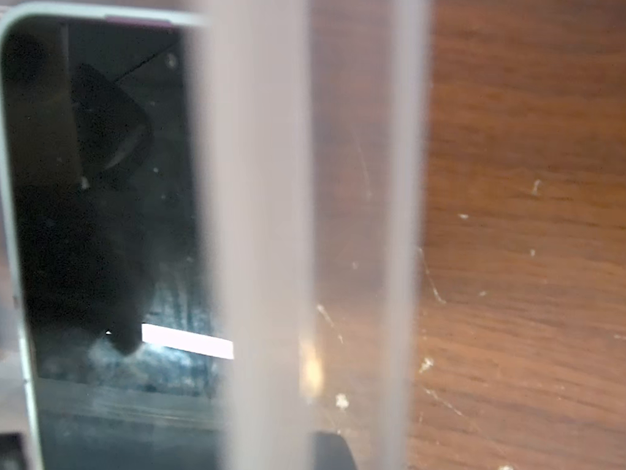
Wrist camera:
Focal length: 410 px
1. Could you estimate how far the point at <575, 391> is from the camera?
(a) 0.456 m (b) 0.246 m (c) 0.848 m (d) 0.132 m
d
2. depth from camera for the point at <15, 64>
(a) 0.178 m (b) 0.049 m (c) 0.338 m (d) 0.093 m
d
3. Which one is less deep in the scene, the point at <7, 346> or the point at <28, 140>?
(a) the point at <28, 140> (b) the point at <7, 346>
a
